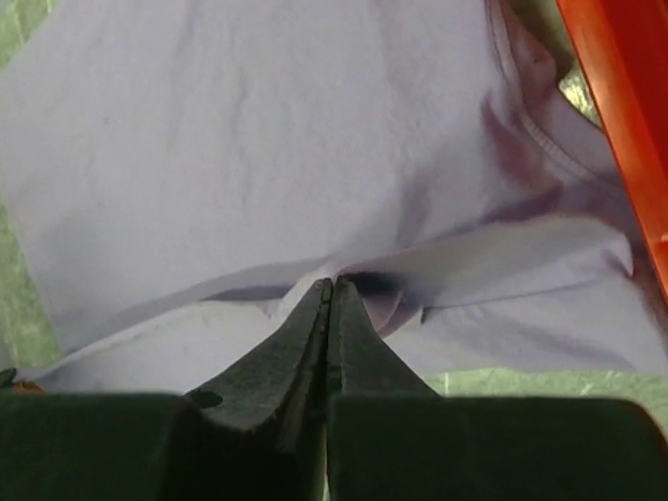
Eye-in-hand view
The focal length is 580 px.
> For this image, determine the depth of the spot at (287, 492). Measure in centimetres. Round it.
about 6 centimetres
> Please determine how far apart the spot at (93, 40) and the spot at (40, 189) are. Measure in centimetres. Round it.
about 20 centimetres
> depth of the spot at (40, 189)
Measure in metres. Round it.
about 0.62 metres
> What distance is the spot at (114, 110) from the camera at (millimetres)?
about 492 millimetres
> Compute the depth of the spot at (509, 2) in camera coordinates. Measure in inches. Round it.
about 11 inches
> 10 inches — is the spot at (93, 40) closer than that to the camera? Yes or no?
no
